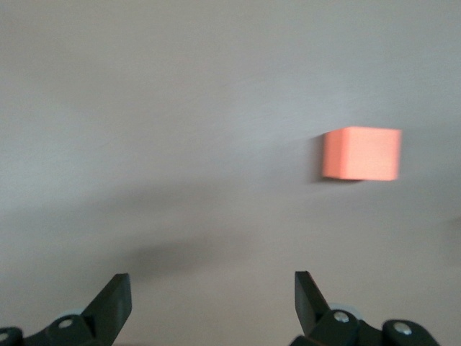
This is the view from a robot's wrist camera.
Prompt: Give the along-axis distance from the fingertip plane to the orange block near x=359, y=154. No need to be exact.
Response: 16 centimetres

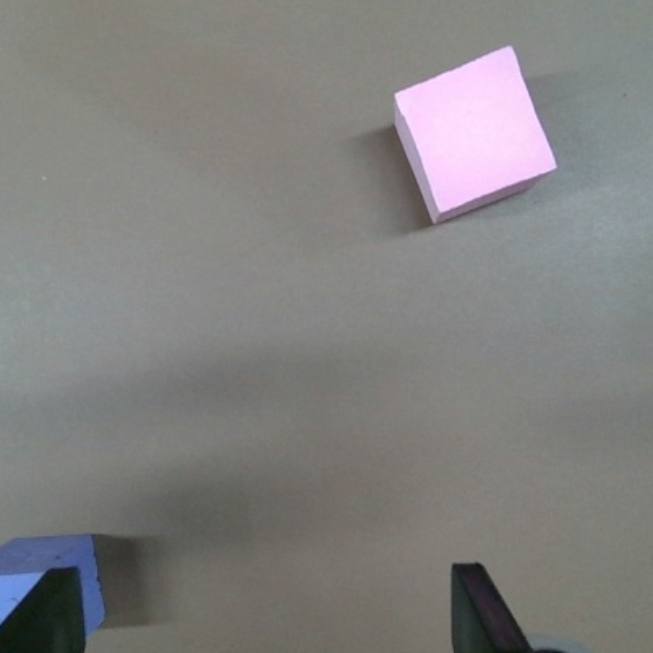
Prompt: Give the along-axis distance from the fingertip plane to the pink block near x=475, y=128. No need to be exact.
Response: 15 centimetres

